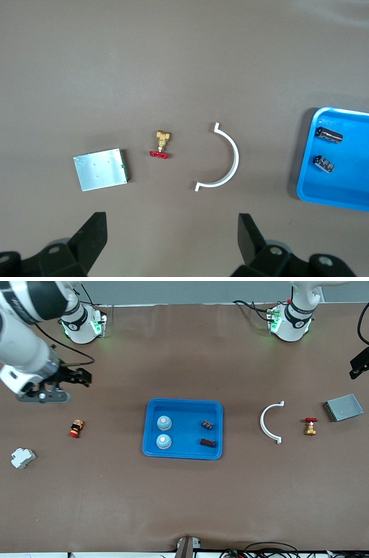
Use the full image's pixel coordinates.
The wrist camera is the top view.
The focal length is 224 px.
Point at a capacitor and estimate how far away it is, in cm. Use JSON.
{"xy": [328, 134], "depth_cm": 59.3}
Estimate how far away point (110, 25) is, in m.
0.593
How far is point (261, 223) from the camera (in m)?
0.653
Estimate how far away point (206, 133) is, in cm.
62.4
